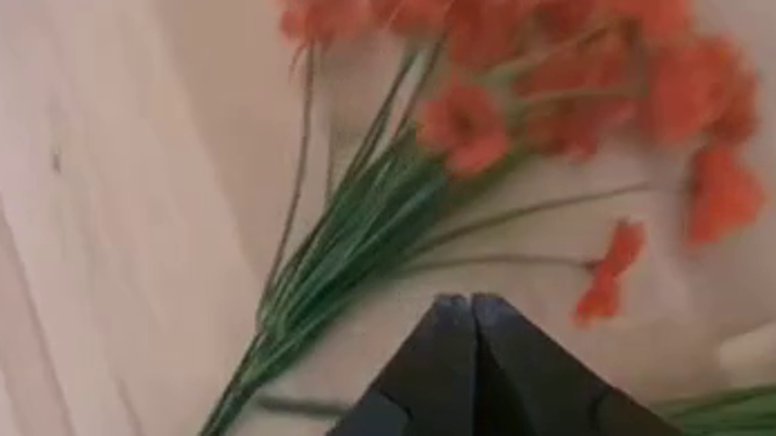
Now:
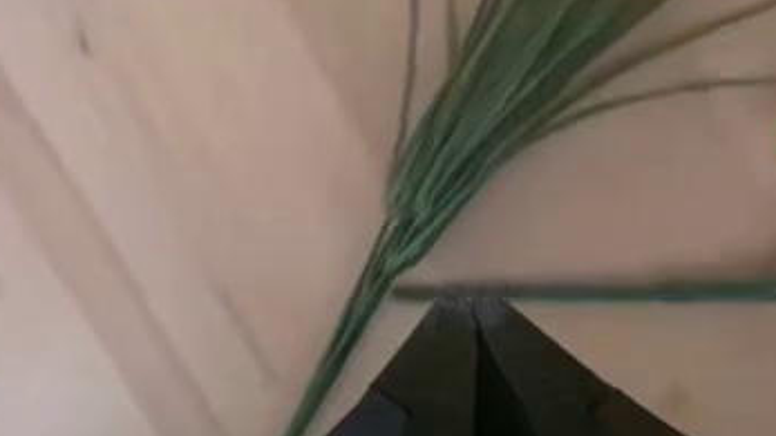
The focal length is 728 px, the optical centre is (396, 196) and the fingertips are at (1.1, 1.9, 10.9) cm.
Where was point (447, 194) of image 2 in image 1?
[304, 319]
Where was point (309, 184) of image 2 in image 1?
[203, 297]
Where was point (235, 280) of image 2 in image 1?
[133, 374]
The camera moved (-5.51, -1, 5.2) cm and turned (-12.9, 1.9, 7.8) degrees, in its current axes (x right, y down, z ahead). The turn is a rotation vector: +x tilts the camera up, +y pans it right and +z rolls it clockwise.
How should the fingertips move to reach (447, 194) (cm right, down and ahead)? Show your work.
Same point in image 1: (304, 319)
Lens distortion: small
Without the rotation = (304, 319) rotated by (12.9, -1.9, -7.8) degrees = (287, 167)
Disparity in x = 287 - 447 = -160 px
Pixels from centre = 287 - 396 = -109 px
Depth = (focal length * move right - pixels from centre * move ahead) / disparity = (728 * (-5.51) - (-109) * 5.2) / (-160) = (-4011.28 - (-566.8)) / (-160) = -3444.48 / (-160) = 21.5 cm
Right of the camera = (x - centre x) * depth / focal length = (447 - 396) * 21.5 / 728 = 1.5 cm
Down from the camera = (y - centre y) * depth / focal length = (194 - 196) * 21.5 / 728 = -0.1 cm
Offset = (right, down, depth) - fingertips = (1.5, -0.1, 21.5) - (1.1, 1.9, 10.9) = (0.4, -2.0, 10.6) cm
If I closed now, would that point be between the fingertips? no
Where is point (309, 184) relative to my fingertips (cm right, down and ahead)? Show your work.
Same point in image 1: (203, 297)
Lens distortion: small
Without the rotation = (203, 297) rotated by (12.9, -1.9, -7.8) degrees = (183, 160)
Disparity in x = 183 - 309 = -126 px
Pixels from centre = 183 - 396 = -213 px
Depth = (focal length * move right - pixels from centre * move ahead) / disparity = (728 * (-5.51) - (-213) * 5.2) / (-126) = (-4011.28 - (-1107.6)) / (-126) = -2903.68 / (-126) = 23.0 cm
Right of the camera = (x - centre x) * depth / focal length = (309 - 396) * 23.0 / 728 = -2.7 cm
Down from the camera = (y - centre y) * depth / focal length = (184 - 196) * 23.0 / 728 = -0.4 cm
Offset = (right, down, depth) - fingertips = (-2.7, -0.4, 23.0) - (1.1, 1.9, 10.9) = (-3.8, -2.3, 12.1) cm
If I closed now, would that point be between the fingertips? no
